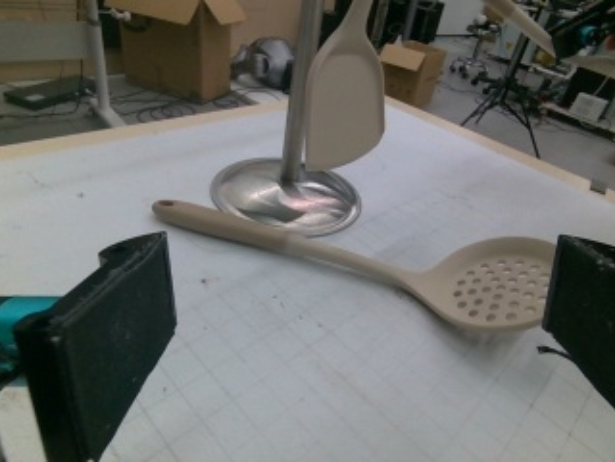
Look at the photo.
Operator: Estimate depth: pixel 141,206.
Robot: ~0.369 metres
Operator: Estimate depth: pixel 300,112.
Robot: ~0.370 metres
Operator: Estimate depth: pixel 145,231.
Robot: ~0.342 metres
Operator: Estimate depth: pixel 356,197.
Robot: ~0.431 metres
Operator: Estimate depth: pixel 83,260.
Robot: ~0.305 metres
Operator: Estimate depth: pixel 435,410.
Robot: ~0.243 metres
